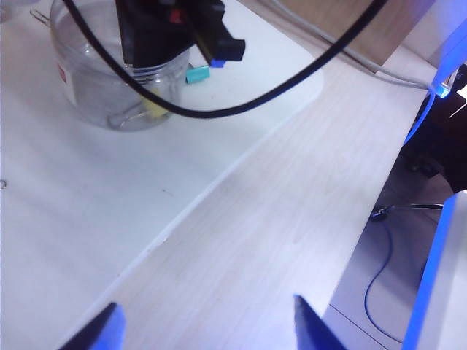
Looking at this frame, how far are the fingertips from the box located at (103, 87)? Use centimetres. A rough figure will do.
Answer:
20 cm
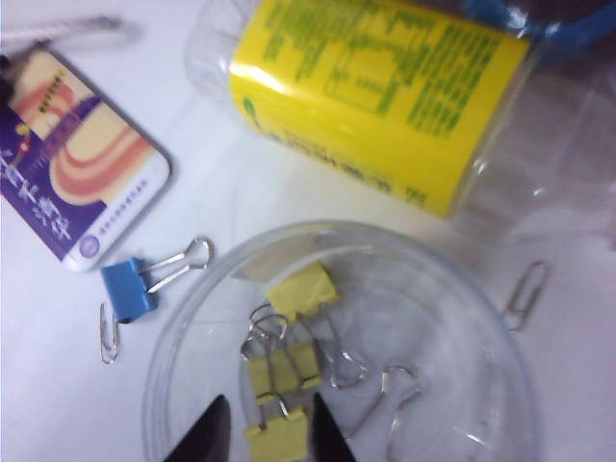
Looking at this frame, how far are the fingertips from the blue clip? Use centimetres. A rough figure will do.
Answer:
12 cm
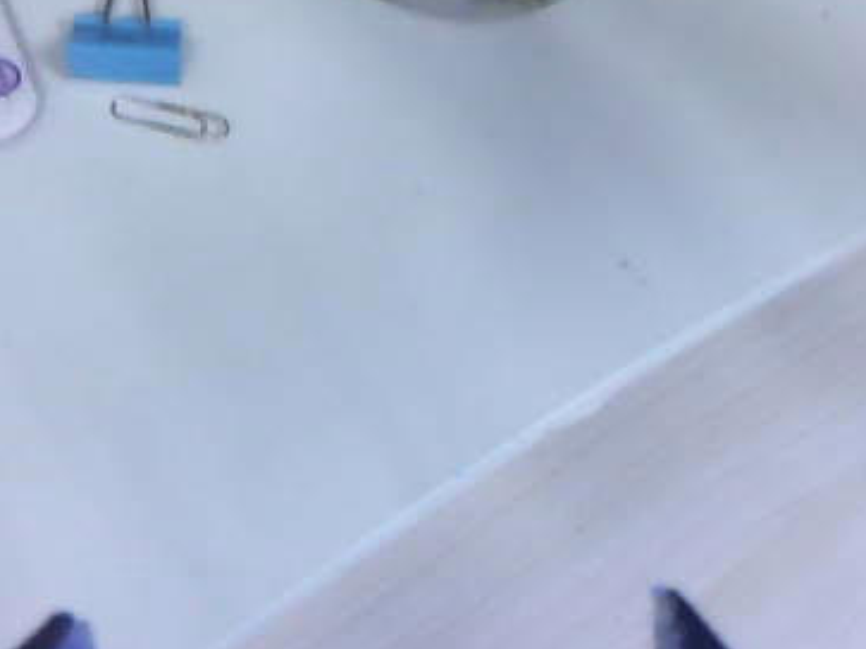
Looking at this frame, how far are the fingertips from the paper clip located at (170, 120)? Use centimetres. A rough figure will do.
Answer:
19 cm
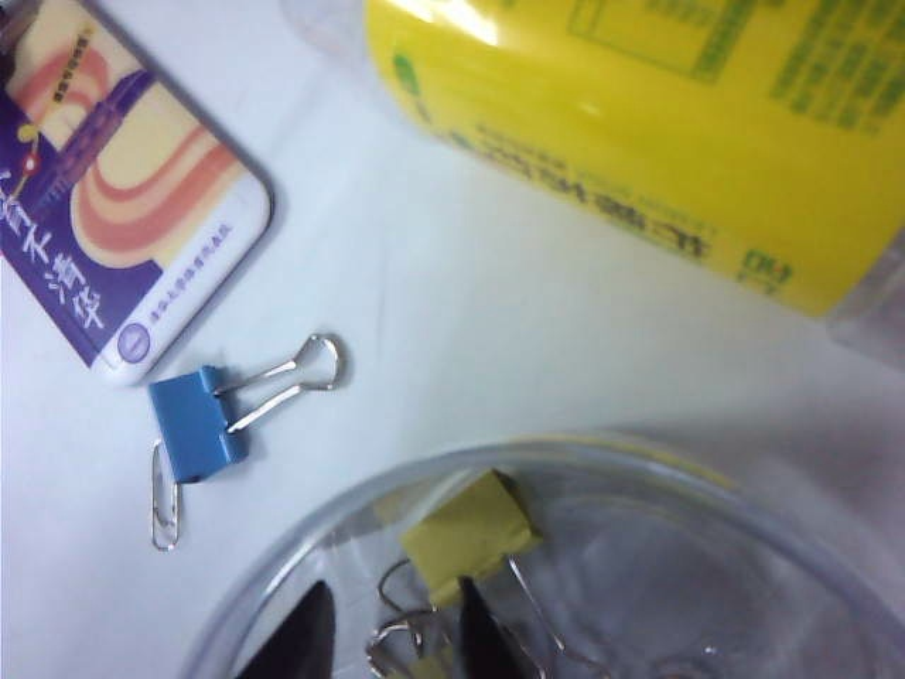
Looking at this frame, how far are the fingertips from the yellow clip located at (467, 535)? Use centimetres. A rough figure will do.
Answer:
3 cm
